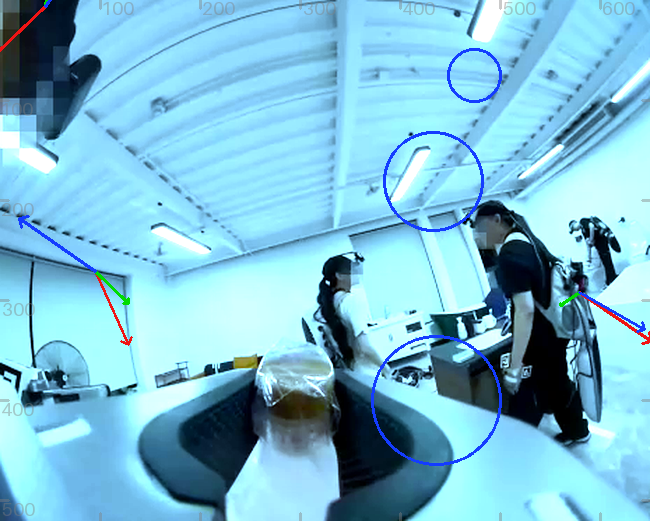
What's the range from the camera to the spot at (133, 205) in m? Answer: Approx. 1.97 metres.
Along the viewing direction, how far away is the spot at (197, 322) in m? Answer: Approx. 3.88 metres.
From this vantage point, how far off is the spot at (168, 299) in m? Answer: Approx. 3.99 metres.
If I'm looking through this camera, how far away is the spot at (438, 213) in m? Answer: Approx. 4.52 metres.
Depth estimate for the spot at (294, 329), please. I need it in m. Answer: Approx. 3.89 metres.
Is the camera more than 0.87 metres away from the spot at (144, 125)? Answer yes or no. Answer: Yes.
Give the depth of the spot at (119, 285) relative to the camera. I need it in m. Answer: Approx. 2.92 metres.
